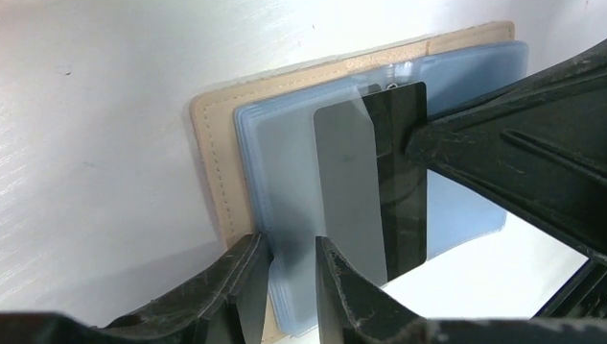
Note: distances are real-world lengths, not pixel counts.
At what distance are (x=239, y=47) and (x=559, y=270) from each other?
299 mm

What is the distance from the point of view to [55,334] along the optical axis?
0.031 m

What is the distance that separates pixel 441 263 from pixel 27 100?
0.651ft

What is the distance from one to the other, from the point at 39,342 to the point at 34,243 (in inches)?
3.94

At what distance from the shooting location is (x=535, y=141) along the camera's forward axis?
0.142m

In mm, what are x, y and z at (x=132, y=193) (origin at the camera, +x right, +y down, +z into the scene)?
(-52, 7, 125)

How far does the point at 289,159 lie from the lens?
5.80 inches

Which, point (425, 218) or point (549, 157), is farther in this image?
point (425, 218)

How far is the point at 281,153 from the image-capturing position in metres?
0.145

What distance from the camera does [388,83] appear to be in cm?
16.2

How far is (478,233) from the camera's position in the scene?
222 millimetres

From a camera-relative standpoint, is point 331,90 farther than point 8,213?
Yes

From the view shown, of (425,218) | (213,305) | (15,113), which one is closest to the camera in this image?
(213,305)

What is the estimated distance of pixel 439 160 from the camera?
0.159 meters

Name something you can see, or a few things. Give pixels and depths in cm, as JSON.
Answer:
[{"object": "dark card", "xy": [398, 173], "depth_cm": 17.4}]

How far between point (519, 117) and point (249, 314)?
0.364ft

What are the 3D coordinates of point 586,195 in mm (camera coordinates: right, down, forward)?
(93, 8, 136)

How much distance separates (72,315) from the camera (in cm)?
12.4
